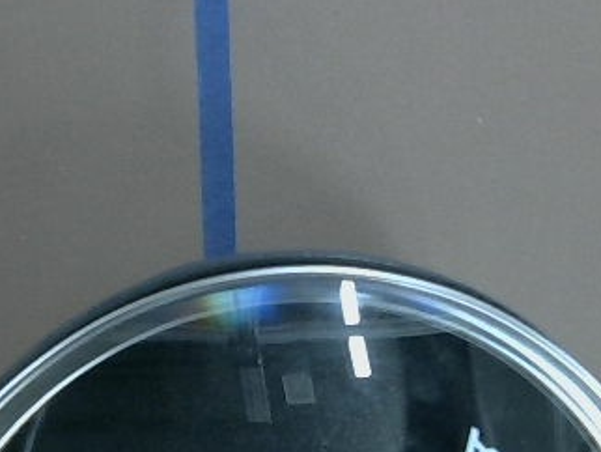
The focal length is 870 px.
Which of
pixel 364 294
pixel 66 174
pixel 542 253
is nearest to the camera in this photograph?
pixel 364 294

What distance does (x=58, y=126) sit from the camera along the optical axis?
0.251m

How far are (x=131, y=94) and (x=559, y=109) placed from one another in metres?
0.130

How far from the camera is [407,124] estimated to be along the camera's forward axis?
0.870 ft

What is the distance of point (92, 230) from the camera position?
0.254m

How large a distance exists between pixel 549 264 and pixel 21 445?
0.544 feet

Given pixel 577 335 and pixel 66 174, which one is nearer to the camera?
pixel 66 174

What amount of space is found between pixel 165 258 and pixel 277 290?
0.065 m

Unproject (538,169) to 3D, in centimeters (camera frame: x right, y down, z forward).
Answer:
(7.3, -1.7, 27.1)

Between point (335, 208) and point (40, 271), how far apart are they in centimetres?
8.9

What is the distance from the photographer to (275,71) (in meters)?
0.259

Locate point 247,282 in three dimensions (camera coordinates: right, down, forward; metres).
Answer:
(-0.012, 0.013, 0.200)

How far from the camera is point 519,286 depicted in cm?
27.2

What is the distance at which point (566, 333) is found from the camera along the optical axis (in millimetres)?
275

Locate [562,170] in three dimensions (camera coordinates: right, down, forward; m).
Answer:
(0.081, -0.017, 0.272)

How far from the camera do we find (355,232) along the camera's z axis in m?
0.264

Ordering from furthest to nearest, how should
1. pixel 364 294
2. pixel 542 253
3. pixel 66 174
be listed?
pixel 542 253 → pixel 66 174 → pixel 364 294

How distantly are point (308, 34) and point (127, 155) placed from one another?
6.4 centimetres

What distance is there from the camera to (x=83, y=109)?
0.252 meters

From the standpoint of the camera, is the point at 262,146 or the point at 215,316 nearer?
the point at 215,316

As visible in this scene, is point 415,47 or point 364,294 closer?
point 364,294

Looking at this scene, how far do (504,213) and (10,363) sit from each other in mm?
156

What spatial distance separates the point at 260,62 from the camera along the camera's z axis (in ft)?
0.848
